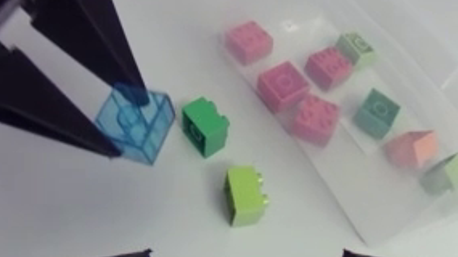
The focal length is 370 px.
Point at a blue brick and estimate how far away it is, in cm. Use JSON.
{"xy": [140, 124], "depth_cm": 17.1}
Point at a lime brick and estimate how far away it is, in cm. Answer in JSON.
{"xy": [248, 193], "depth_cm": 23.5}
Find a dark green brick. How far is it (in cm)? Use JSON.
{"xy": [204, 124], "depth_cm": 25.5}
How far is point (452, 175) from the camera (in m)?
0.151
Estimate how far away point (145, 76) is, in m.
0.305
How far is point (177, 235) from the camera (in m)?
0.247
